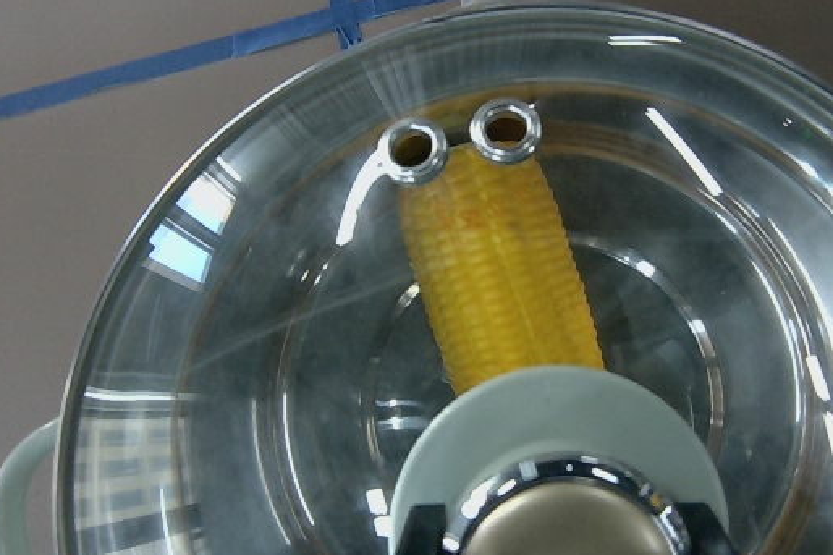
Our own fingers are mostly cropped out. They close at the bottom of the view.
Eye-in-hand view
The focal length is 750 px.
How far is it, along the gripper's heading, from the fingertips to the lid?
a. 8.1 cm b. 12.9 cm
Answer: a. 8.1 cm
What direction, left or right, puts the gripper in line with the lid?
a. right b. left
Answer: a. right
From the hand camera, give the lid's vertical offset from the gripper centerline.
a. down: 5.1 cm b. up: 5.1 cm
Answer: b. up: 5.1 cm
